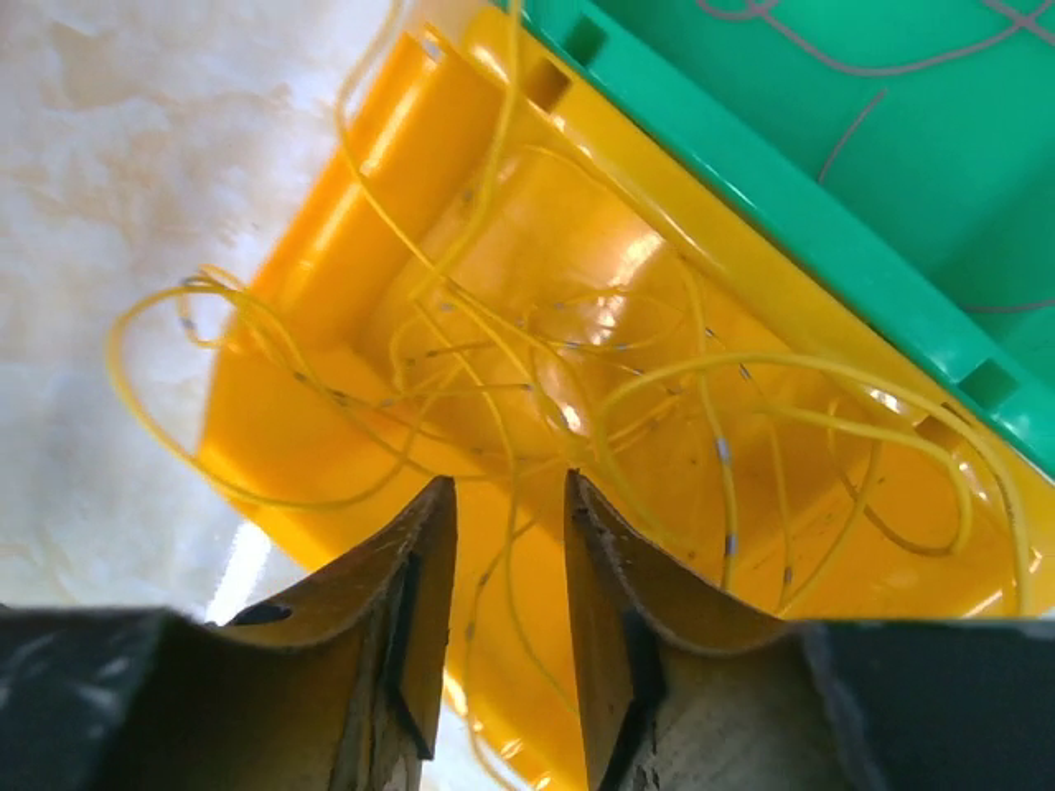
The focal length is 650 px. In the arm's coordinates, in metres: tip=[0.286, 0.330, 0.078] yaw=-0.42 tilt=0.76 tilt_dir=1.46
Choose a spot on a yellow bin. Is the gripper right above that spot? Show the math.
Yellow bin: pixel (602, 254)
Where the gripper would land: (564, 437)
Gap right in the picture ~ 0.011 m
Gap up in the picture ~ 0.056 m
Picture right, in the arm's axes = (cos(yaw), sin(yaw)) = (cos(-0.42), sin(-0.42)) = (0.913, -0.408)
Picture up, in the arm's axes = (-sin(yaw), cos(yaw)) = (0.408, 0.913)
Move = gap right * picture right + gap up * picture up = 0.011 * (0.913, -0.408) + 0.056 * (0.408, 0.913) = (0.033, 0.047) m
Target = tip + move = (0.286, 0.330) + (0.033, 0.047) = (0.319, 0.377) m
Length of the move = sqrt(0.033**2 + 0.047**2) = 0.057 m
Lined up (within 0.02 m)? 0.057 >= 0.02, so no
